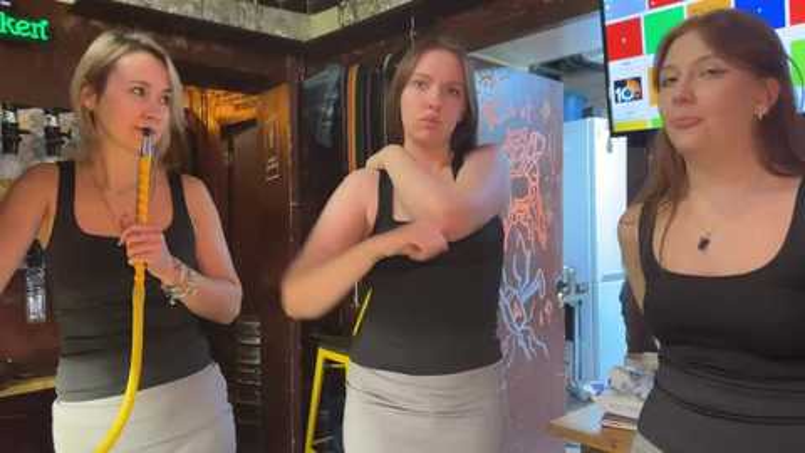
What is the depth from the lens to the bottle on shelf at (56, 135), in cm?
251.8
